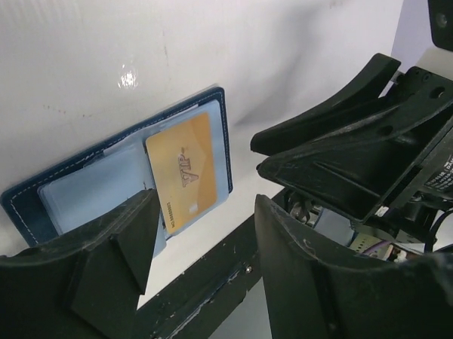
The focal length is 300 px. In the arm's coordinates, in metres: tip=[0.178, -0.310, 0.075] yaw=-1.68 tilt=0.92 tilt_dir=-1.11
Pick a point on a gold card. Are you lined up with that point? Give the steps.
Gold card: pixel (180, 151)
Spot straight below the gripper: (137, 163)
Offset right in the picture ≈ 0.034 m
Offset up in the picture ≈ -0.002 m
Picture right, in the arm's axes = (cos(yaw), sin(yaw)) = (cos(-1.68), sin(-1.68)) = (-0.109, -0.994)
Picture up, in the arm's axes = (-sin(yaw), cos(yaw)) = (0.994, -0.109)
Move = offset right * picture right + offset up * picture up = 0.034 * (-0.109, -0.994) + (-0.002) * (0.994, -0.109) = (-0.006, -0.034) m
Goal = tip + move = (0.178, -0.310) + (-0.006, -0.034) = (0.172, -0.344) m
Distance to move = sqrt((-0.006)^2 + (-0.034)^2) = 0.035 m
Lined up (within 0.02 m)? 0.035 >= 0.02, so no
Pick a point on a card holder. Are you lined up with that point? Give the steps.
Card holder: pixel (23, 204)
Spot straight below the gripper: (137, 163)
Offset right in the picture ≈ -0.065 m
Offset up in the picture ≈ -0.001 m
Picture right, in the arm's axes = (cos(yaw), sin(yaw)) = (cos(-1.68), sin(-1.68)) = (-0.109, -0.994)
Picture up, in the arm's axes = (-sin(yaw), cos(yaw)) = (0.994, -0.109)
Move = offset right * picture right + offset up * picture up = -0.065 * (-0.109, -0.994) + (-0.001) * (0.994, -0.109) = (0.006, 0.065) m
Goal = tip + move = (0.178, -0.310) + (0.006, 0.065) = (0.184, -0.245) m
Distance to move = sqrt(0.006^2 + 0.065^2) = 0.065 m
Lined up (within 0.02 m)? 0.065 >= 0.02, so no
